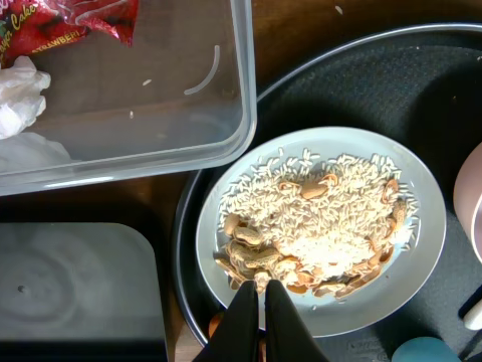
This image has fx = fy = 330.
Prompt: Would the white plate at (331,317) be too far away for the gripper fingertips to reach if they can move at most 0.33 m in a straight line? (yes/no)
Response: No.

Prompt: Is the white tissue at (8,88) to the right of the white plate at (331,317) or to the left of it, in the image?
Response: left

Prompt: If the gripper picked up the white plate at (331,317), would it bring it closer to the camera or farther from the camera to place it at the white tissue?
Response: closer

Prompt: Gripper should back off from the white tissue. Down or up in the image?
Response: down

